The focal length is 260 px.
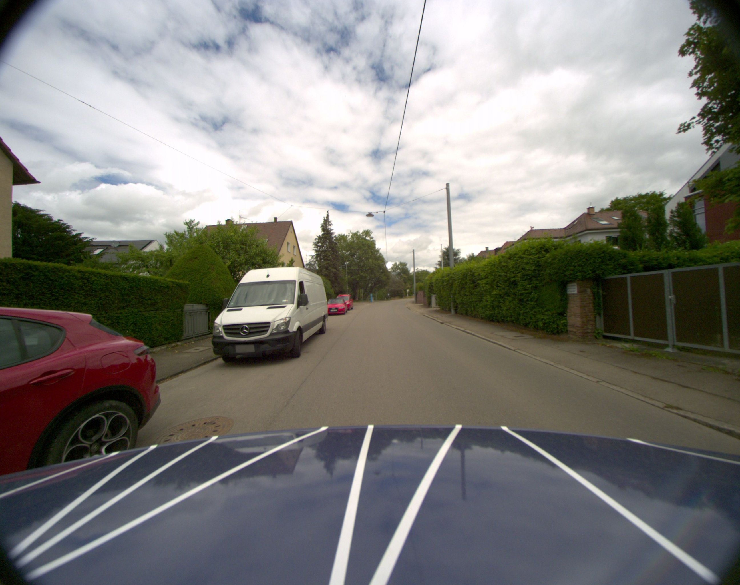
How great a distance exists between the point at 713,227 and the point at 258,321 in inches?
1145

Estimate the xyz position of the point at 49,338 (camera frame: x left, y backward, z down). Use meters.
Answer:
(2.67, -2.15, 0.35)

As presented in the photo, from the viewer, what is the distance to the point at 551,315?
8.11 meters

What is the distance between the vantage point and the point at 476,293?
1359 centimetres

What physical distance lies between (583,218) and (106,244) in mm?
61186

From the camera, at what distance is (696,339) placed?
502 centimetres

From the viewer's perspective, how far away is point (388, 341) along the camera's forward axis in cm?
937

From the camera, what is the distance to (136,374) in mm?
2672

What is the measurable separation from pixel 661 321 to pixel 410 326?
935 cm

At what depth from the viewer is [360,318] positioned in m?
19.1

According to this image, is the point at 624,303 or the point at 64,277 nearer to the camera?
the point at 64,277

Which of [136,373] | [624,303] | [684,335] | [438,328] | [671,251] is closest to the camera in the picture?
[136,373]

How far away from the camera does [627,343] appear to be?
6.40 metres

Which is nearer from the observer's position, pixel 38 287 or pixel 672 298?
pixel 38 287

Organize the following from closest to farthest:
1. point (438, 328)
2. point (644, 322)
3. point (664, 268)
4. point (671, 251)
point (644, 322)
point (664, 268)
point (671, 251)
point (438, 328)

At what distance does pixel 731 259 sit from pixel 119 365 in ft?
44.9

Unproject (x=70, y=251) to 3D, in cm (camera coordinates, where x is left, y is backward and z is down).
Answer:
(2430, -2099, -355)

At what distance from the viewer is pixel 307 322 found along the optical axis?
7.93 m

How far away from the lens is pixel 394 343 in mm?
8976

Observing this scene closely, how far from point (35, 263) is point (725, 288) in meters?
35.3

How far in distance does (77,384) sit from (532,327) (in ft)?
35.3

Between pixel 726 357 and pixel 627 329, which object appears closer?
pixel 726 357

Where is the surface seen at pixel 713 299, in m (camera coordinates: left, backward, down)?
(-6.26, -4.76, 0.08)
